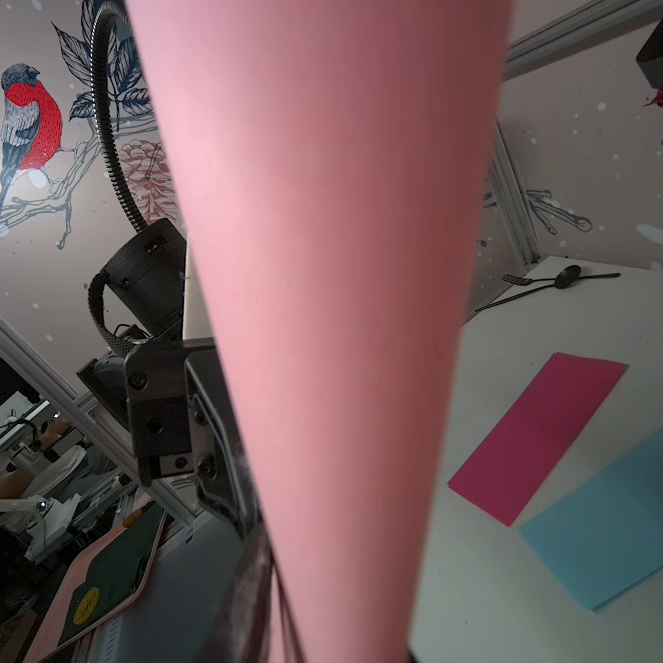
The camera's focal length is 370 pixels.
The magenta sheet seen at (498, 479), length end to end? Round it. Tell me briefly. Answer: The span of the magenta sheet seen at (498, 479) along its longest direction is 12 in.
